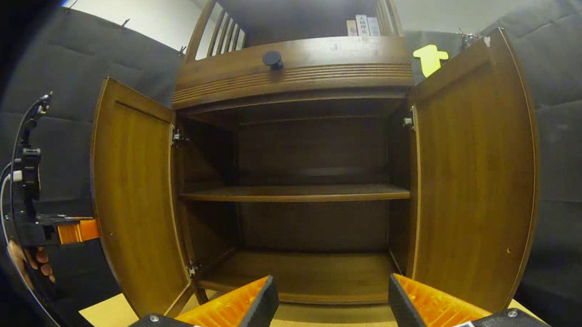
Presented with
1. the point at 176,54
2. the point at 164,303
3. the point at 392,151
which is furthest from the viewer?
the point at 176,54

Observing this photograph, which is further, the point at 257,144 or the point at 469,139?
the point at 257,144

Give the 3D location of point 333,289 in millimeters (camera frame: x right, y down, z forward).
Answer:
(97, 372, 513)

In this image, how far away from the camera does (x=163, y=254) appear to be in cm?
44.1

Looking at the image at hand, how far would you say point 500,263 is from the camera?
144 mm

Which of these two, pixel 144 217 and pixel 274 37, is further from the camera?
pixel 274 37

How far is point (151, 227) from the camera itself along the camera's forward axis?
42.0 centimetres

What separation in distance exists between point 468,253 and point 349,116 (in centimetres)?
54.5

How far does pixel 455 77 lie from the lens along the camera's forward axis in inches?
9.26

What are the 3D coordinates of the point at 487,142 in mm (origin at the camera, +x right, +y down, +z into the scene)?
(212, -31, 186)

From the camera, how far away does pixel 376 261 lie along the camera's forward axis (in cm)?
66.8

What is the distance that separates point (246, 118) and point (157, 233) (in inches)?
16.90

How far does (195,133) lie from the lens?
0.60 m

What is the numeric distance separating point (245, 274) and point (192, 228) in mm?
223

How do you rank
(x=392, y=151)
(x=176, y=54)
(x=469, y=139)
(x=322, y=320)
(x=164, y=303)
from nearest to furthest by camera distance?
(x=469, y=139), (x=164, y=303), (x=322, y=320), (x=392, y=151), (x=176, y=54)

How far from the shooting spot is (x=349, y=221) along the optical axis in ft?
2.62

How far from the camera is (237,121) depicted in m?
0.71

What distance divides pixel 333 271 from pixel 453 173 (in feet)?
1.70

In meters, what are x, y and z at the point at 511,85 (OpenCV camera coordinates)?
(0.201, -0.092, 0.132)

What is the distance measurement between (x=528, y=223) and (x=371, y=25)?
856mm

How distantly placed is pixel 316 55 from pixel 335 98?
12.4 centimetres

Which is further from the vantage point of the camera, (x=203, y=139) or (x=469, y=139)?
(x=203, y=139)

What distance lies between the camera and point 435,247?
0.31 metres
